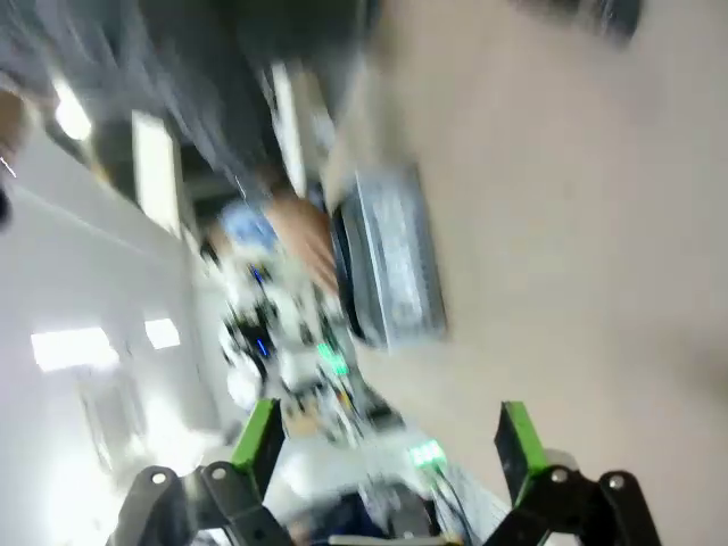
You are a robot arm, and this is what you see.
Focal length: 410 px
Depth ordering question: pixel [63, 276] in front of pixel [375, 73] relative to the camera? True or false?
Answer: False.
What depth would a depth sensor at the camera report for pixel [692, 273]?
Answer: Around 15.4 centimeters.
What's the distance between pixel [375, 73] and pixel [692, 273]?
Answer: Around 54.2 centimeters.
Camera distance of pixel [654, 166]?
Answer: Around 16.2 centimeters.
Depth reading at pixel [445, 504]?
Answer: Around 91.6 centimeters.
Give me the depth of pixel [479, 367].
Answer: Around 43.5 centimeters.
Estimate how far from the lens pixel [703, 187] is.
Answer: Around 13.5 centimeters.
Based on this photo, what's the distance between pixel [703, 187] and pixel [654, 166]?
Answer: Around 3.2 centimeters.
